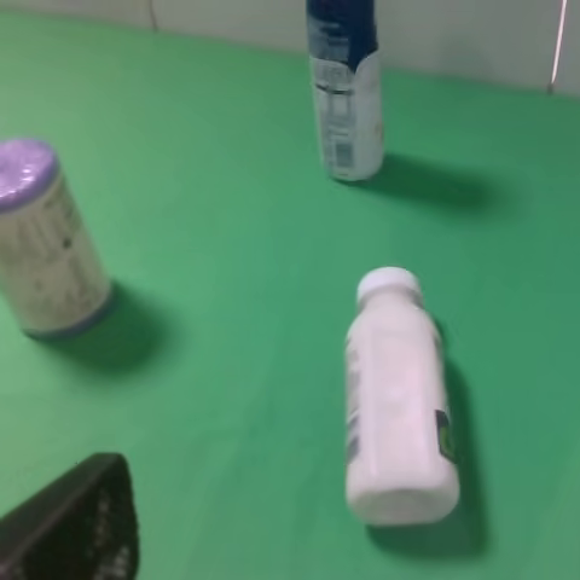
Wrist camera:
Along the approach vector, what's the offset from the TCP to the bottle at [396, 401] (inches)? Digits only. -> 8.8
